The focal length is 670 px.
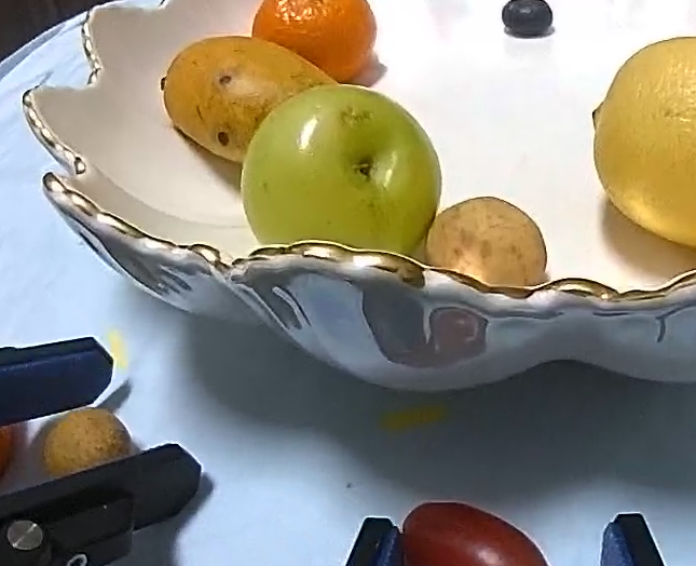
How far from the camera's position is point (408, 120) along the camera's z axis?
0.497ft

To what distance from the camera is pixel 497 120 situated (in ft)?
0.722

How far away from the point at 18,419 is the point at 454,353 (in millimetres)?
109

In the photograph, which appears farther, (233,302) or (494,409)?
(494,409)

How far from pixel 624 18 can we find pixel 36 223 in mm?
252

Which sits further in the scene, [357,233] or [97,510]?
[357,233]

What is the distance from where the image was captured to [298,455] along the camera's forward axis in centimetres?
14.7

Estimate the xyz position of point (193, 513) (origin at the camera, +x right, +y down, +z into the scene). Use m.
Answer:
(-0.037, 0.050, 0.142)

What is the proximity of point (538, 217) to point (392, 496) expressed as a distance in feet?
0.288

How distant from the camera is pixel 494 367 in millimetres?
105

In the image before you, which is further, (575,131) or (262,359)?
(575,131)

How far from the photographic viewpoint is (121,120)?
192mm

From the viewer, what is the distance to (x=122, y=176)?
174 mm

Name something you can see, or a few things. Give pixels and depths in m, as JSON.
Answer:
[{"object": "small tan round fruit", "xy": [485, 242], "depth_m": 0.143}, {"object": "speckled yellow mango", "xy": [233, 95], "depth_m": 0.185}, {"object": "red oval tomato", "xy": [477, 563], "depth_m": 0.107}, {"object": "green apple", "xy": [342, 171], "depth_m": 0.143}, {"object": "tiny dark berry", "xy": [527, 16], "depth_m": 0.253}, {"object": "small orange mandarin", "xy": [315, 24], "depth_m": 0.226}]

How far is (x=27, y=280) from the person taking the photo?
22.1 centimetres

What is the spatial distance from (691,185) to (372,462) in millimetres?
92

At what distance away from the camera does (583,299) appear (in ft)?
0.273

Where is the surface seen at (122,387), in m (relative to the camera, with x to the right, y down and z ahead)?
(-0.063, 0.027, 0.176)
